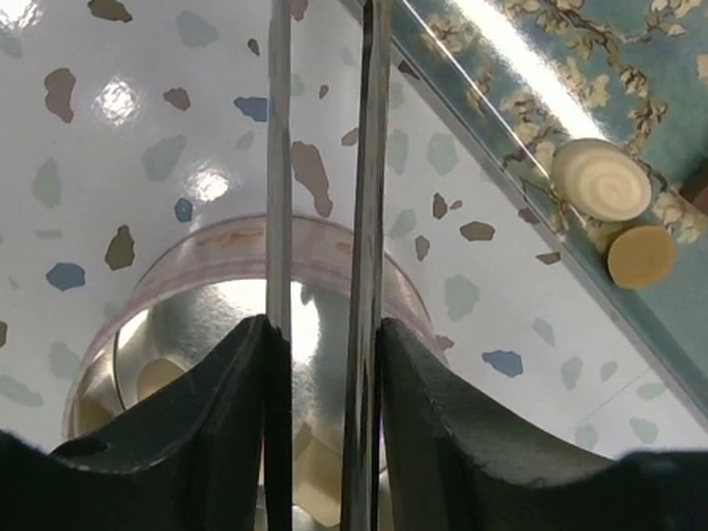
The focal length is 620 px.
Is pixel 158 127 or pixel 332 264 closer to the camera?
pixel 332 264

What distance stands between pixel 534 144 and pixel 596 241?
44mm

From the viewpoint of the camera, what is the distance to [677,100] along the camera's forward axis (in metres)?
0.231

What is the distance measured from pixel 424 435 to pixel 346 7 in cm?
17.8

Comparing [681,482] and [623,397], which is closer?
[681,482]

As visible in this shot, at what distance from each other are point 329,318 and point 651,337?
134mm

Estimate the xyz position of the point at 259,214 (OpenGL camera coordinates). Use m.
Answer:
(-0.037, 0.020, -0.241)

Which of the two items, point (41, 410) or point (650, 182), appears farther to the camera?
point (41, 410)

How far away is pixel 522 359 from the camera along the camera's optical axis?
0.271 metres

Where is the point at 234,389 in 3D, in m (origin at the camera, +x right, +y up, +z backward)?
(-0.019, -0.019, -0.097)

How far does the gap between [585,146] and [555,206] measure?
0.024 meters

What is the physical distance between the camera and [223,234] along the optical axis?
224 millimetres

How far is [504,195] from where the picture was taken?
0.246m

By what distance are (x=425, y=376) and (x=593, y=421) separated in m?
0.209

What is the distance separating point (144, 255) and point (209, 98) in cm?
6.8

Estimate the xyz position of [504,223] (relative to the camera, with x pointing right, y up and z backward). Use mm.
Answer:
(60, 17, -250)

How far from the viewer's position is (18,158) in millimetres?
230

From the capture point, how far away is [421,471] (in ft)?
0.271

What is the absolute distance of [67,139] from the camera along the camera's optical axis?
22.9 centimetres

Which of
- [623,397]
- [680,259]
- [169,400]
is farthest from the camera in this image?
[623,397]

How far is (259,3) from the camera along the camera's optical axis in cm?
21.7

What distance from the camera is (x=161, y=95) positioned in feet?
0.740

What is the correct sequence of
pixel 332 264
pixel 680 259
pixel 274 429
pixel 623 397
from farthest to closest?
pixel 623 397, pixel 680 259, pixel 332 264, pixel 274 429
